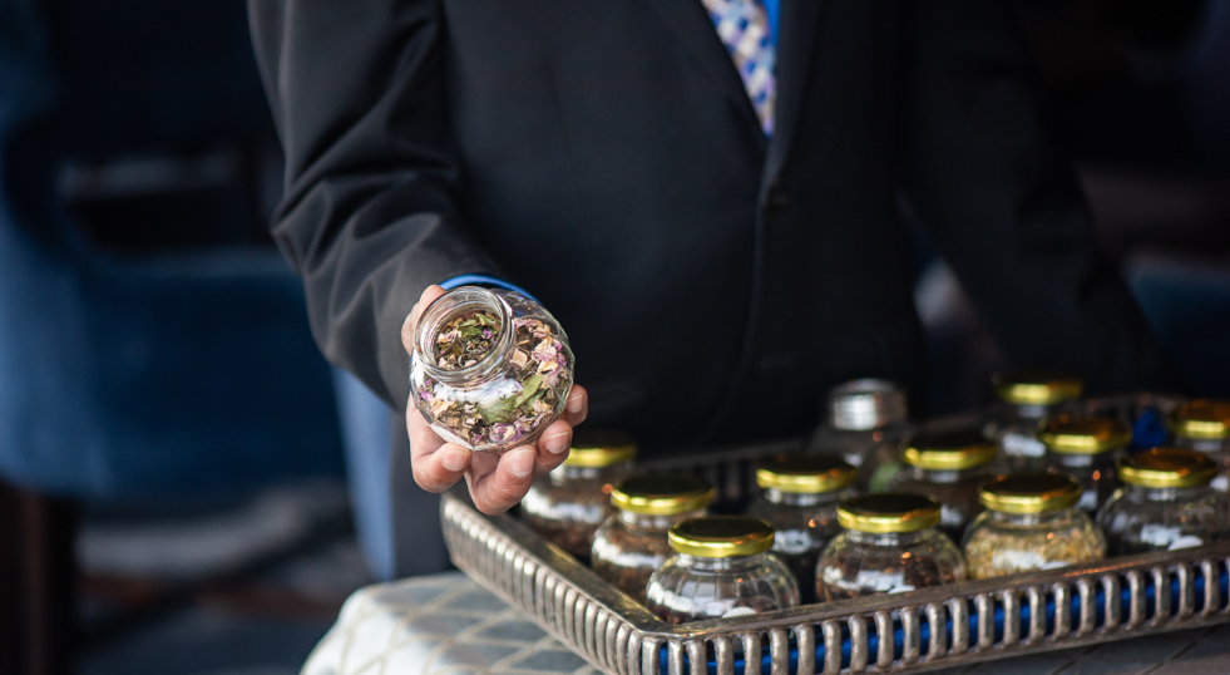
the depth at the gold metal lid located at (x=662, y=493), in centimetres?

about 97.5 cm

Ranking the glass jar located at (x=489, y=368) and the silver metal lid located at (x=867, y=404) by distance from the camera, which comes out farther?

the silver metal lid

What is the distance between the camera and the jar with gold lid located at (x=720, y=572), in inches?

about 36.0 in

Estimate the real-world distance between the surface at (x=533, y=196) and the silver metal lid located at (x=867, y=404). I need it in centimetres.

about 25.3 cm

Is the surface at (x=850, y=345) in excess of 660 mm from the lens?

yes

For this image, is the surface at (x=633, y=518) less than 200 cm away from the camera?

yes

